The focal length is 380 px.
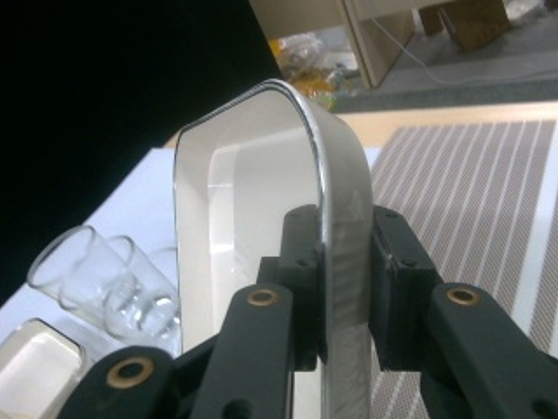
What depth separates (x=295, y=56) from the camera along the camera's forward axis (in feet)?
7.861

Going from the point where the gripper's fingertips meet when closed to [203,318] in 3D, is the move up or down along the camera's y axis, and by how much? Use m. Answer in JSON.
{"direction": "down", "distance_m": 0.051}

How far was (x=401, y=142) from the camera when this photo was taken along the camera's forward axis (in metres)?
0.387

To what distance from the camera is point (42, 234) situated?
856mm

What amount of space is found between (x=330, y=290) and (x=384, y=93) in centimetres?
184.6

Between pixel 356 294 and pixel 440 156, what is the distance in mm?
303

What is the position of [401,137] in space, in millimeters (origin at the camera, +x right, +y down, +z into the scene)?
(131, -77, 395)

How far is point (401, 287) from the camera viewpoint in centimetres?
7.2

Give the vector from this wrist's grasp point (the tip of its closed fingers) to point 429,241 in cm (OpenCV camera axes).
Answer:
(10.2, 1.6, 17.7)

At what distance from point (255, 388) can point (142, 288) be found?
0.904ft

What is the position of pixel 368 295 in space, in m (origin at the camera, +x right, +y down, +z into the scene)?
(0.021, 0.020, 0.087)

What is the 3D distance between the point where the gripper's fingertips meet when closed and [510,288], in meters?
0.188

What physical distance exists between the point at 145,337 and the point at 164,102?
3.013ft

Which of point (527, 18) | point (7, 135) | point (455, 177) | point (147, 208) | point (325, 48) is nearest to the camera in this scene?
point (455, 177)

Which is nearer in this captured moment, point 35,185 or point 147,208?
point 147,208

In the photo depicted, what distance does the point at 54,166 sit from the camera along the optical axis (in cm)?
87.3

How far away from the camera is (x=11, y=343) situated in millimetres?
424

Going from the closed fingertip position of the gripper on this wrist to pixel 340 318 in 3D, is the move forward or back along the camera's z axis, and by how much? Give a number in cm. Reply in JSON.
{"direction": "back", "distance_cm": 3.0}

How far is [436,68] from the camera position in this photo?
1718mm

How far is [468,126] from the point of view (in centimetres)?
36.1

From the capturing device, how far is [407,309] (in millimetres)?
73

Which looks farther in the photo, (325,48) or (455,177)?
(325,48)

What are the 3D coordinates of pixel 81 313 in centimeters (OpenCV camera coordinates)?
(-15.3, 8.0, 30.2)

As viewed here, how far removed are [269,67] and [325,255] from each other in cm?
158.0

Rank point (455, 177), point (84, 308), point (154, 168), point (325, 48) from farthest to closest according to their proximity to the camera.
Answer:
point (325, 48) > point (154, 168) > point (455, 177) > point (84, 308)

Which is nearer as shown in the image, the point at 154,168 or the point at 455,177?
the point at 455,177

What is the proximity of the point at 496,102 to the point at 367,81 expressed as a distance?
63.3cm
